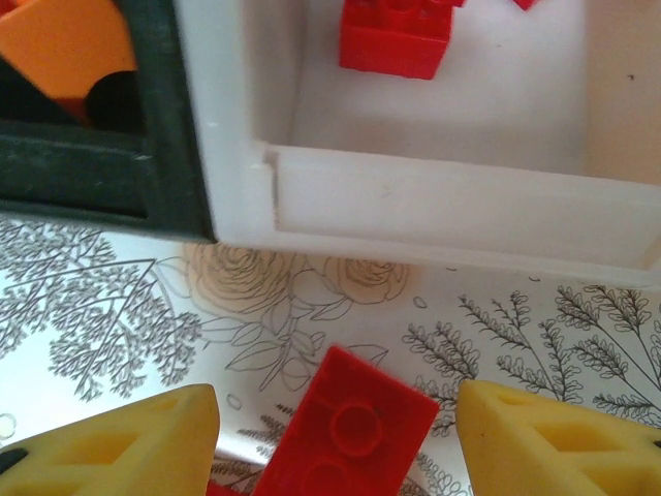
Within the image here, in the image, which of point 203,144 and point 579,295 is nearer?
point 203,144

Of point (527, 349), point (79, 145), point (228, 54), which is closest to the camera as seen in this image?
point (228, 54)

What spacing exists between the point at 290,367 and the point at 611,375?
0.100 m

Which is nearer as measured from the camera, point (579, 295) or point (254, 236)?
point (254, 236)

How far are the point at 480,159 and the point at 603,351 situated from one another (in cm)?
7.2

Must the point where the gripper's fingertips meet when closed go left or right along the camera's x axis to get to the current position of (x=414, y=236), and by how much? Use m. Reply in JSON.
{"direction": "right", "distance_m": 0.018}

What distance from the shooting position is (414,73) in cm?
13.6

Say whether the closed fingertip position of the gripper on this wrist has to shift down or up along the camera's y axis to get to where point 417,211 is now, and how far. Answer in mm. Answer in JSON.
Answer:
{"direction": "up", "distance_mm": 44}

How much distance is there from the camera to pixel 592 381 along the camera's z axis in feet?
0.407

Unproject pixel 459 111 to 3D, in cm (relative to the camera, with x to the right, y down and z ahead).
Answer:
(4.3, -4.7, 13.7)

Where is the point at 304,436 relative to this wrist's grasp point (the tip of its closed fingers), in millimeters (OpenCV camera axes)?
(-9, 12, 9)

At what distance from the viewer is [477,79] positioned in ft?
0.455

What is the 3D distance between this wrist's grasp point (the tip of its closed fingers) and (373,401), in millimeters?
15

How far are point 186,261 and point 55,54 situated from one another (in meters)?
0.069

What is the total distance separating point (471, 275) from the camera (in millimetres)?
130

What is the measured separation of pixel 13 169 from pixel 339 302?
0.305 ft

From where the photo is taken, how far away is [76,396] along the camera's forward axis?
0.125 meters

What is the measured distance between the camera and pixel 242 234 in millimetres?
97

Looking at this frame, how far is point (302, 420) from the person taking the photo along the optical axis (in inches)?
4.02

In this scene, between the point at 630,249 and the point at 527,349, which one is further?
the point at 527,349

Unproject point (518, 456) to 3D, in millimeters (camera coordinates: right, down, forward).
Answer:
(30, 34, 65)

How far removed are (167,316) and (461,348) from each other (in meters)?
0.094

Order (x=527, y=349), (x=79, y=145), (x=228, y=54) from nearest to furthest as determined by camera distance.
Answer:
(x=228, y=54)
(x=79, y=145)
(x=527, y=349)

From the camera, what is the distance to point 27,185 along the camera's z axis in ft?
0.324

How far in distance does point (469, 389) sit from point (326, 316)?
5.3 centimetres

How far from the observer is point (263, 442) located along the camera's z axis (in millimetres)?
123

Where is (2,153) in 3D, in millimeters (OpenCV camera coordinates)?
(-78, -22, 94)
